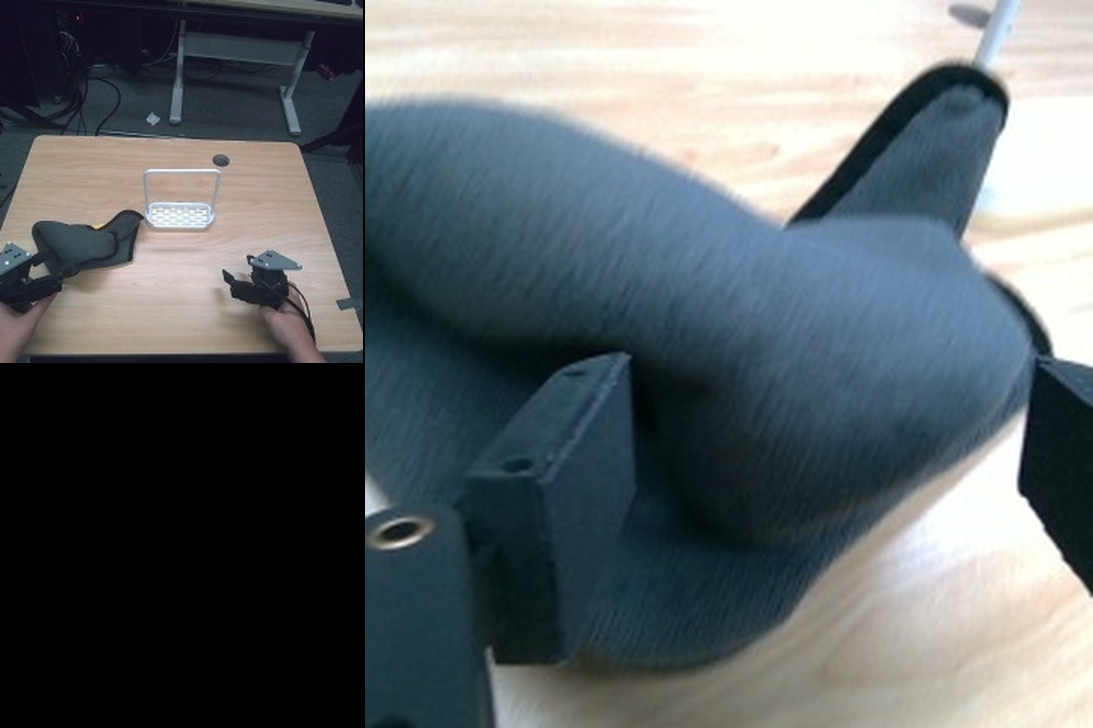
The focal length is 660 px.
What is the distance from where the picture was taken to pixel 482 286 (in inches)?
4.43

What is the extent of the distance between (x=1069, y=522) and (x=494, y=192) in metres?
0.104

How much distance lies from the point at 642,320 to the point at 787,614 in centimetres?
8.8

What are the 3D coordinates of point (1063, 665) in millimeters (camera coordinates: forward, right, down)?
(166, 88, 79)

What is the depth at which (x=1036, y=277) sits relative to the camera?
0.277m

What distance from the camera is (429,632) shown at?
0.179ft

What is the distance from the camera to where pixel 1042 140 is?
0.341 metres

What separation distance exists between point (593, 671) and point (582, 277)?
3.84 inches

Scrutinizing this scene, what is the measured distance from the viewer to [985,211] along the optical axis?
0.287 m

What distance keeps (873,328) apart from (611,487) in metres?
0.047

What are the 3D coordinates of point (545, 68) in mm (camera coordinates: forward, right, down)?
(338, -92, -150)

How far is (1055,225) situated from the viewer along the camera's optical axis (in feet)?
1.007

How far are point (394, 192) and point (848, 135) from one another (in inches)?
11.12

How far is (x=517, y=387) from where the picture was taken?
0.111 meters

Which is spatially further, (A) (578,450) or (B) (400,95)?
(B) (400,95)

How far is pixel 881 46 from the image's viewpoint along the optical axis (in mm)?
427

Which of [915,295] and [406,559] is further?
[915,295]

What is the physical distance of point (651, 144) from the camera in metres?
0.305

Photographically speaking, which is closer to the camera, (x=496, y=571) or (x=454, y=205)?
(x=496, y=571)

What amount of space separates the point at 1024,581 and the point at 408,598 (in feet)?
0.561

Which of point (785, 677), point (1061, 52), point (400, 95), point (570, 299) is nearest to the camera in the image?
point (570, 299)

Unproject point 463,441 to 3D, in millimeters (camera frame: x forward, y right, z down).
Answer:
(108, -43, 12)

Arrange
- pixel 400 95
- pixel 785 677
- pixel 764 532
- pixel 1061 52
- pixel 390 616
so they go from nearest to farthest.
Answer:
pixel 390 616 → pixel 764 532 → pixel 785 677 → pixel 400 95 → pixel 1061 52
